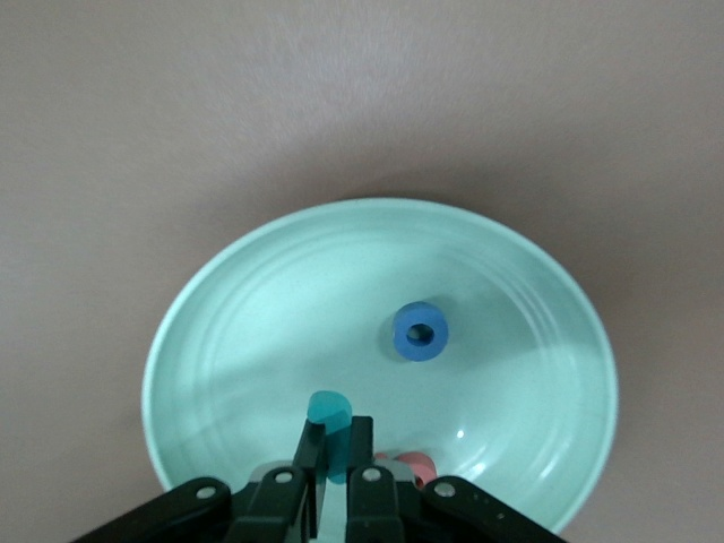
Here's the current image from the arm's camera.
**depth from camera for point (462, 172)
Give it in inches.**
6.9

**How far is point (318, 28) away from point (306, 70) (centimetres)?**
1.5

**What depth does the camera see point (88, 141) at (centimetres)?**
17.1

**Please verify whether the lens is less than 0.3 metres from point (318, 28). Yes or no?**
Yes.

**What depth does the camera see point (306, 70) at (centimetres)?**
16.4

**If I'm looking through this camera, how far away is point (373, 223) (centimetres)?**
16.3

